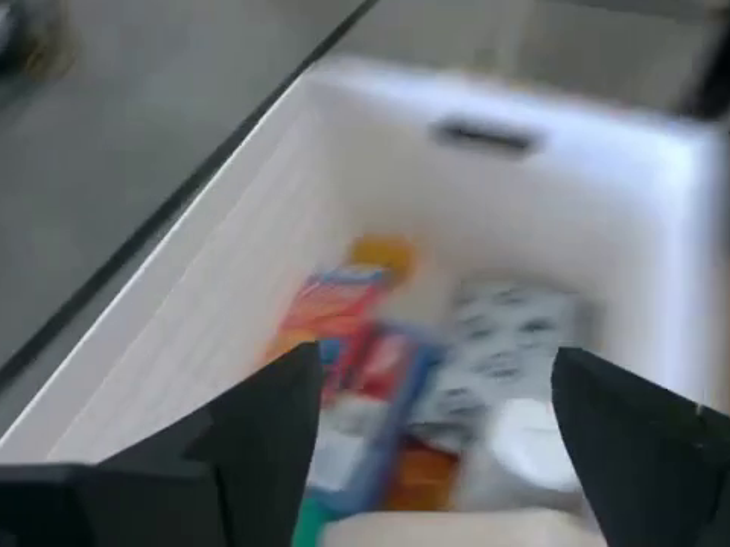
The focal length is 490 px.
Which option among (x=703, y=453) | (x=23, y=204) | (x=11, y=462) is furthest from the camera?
(x=23, y=204)

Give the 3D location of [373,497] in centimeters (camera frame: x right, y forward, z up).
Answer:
(0.6, 32.6, -15.0)

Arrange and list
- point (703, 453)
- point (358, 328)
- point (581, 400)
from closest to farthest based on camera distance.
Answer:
point (703, 453)
point (581, 400)
point (358, 328)

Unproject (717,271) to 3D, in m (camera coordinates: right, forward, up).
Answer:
(0.334, 0.446, 0.002)

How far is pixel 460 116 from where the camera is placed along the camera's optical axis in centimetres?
36.7

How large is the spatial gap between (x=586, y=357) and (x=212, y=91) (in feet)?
6.707

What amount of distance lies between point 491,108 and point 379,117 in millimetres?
92

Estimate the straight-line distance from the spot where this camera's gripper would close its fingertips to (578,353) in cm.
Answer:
3.0

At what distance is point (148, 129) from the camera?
6.024 ft

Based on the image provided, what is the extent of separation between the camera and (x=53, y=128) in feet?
6.301

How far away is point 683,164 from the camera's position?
31.1 cm

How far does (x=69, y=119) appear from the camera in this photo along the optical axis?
1938mm

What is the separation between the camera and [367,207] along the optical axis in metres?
0.473

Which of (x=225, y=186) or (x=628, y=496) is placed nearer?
(x=628, y=496)

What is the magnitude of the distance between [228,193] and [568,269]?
0.969ft

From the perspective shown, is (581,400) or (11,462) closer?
(581,400)

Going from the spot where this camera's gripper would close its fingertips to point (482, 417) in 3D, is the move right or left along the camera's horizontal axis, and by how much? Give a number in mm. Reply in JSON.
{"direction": "right", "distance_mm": 67}

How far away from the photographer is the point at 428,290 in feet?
1.554

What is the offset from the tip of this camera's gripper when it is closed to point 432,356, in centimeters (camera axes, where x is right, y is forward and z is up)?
(3.7, 27.4, -4.5)

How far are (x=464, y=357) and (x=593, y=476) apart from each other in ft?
1.002

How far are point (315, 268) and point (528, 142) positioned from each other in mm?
211

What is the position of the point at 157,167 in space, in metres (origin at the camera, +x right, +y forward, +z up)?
(-0.704, 1.716, 0.360)

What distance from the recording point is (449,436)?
344mm

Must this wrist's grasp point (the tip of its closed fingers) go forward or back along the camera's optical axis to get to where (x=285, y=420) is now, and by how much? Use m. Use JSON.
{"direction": "back", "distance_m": 0.027}

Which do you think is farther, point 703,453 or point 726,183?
point 726,183

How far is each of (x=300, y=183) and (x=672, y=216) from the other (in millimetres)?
275

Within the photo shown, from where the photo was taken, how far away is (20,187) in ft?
5.787
